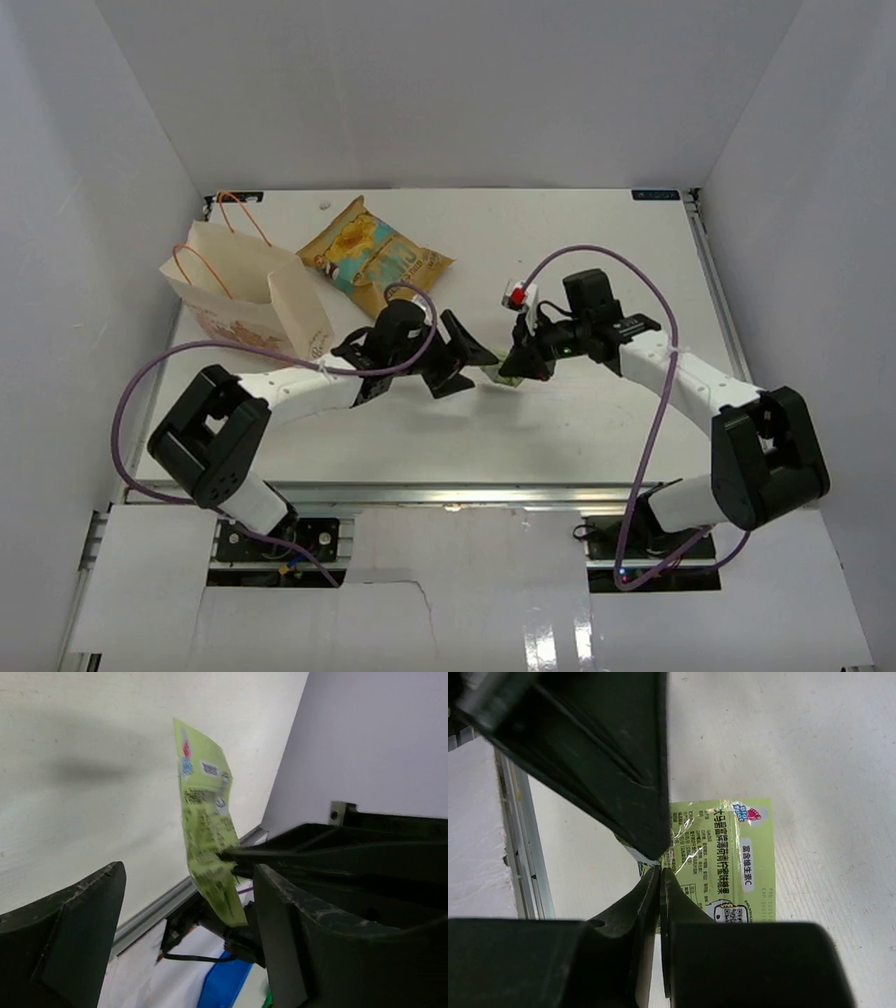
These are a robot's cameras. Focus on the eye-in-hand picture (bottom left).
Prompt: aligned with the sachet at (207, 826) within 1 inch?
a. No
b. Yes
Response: b.

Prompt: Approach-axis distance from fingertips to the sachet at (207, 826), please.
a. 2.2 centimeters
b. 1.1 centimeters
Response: a.

